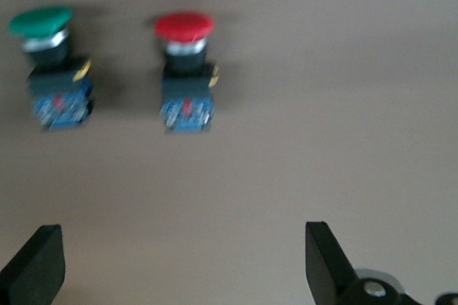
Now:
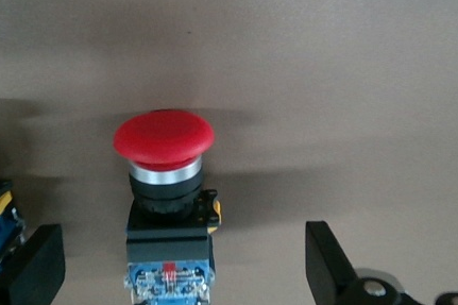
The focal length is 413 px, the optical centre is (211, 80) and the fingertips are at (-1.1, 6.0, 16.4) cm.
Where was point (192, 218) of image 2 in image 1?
[201, 74]
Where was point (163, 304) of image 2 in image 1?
[182, 129]
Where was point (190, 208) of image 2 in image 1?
[199, 70]
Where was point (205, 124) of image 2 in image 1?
[208, 19]
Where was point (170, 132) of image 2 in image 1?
[186, 21]
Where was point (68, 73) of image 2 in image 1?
out of view
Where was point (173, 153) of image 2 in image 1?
[189, 33]
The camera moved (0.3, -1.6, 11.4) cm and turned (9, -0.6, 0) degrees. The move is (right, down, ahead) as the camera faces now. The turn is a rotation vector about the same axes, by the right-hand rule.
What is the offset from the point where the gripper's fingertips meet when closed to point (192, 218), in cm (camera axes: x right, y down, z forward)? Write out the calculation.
In image 1: (201, 74)
Lens distortion: small
With the camera's turn undone = (201, 74) rotated by (-9, 0.6, 0) degrees = (205, 139)
Disparity in y = 139 − 218 = -79 px
Pixels from centre = 139 − 80 = 59 px
Depth = (focal length × move down − pixels from centre × move ahead) / disparity = (413 × (-1.6) − 59 × 11.4) / (-79) = (-660.8 − 672.6) / (-79) = -1333.4 / (-79) = 16.9 cm
Right of the camera = (x − centre x) × depth / focal length = (192 − 211) × 16.9 / 413 = -0.8 cm
Down from the camera = (y − centre y) × depth / focal length = (218 − 80) × 16.9 / 413 = 5.6 cm
From the fingertips = (right, down, depth) − fingertips = (-0.8, 5.6, 16.9) − (-1.1, 6.0, 16.4) = (0.3, -0.4, 0.5) cm
Between the fingers? yes
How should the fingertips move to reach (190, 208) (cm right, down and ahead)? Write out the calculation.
In image 1: (199, 70)
Lens distortion: small
With the camera's turn undone = (199, 70) rotated by (-9, 0.6, 0) degrees = (203, 135)
Disparity in y = 135 − 208 = -73 px
Pixels from centre = 135 − 80 = 55 px
Depth = (focal length × move down − pixels from centre × move ahead) / disparity = (413 × (-1.6) − 55 × 11.4) / (-73) = (-660.8 − 627) / (-73) = -1287.8 / (-73) = 17.6 cm
Right of the camera = (x − centre x) × depth / focal length = (190 − 211) × 17.6 / 413 = -0.9 cm
Down from the camera = (y − centre y) × depth / focal length = (208 − 80) × 17.6 / 413 = 5.5 cm
From the fingertips = (right, down, depth) − fingertips = (-0.9, 5.5, 17.6) − (-1.1, 6.0, 16.4) = (0.2, -0.5, 1.2) cm
Between the fingers? maybe
